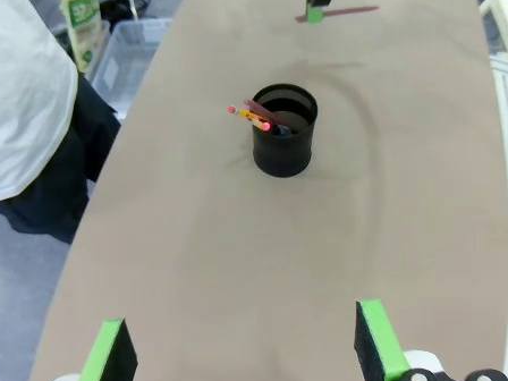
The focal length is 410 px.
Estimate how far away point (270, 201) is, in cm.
54.4
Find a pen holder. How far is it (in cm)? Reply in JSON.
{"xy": [282, 157], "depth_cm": 51.1}
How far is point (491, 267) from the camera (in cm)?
47.8
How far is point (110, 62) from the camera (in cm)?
181.9
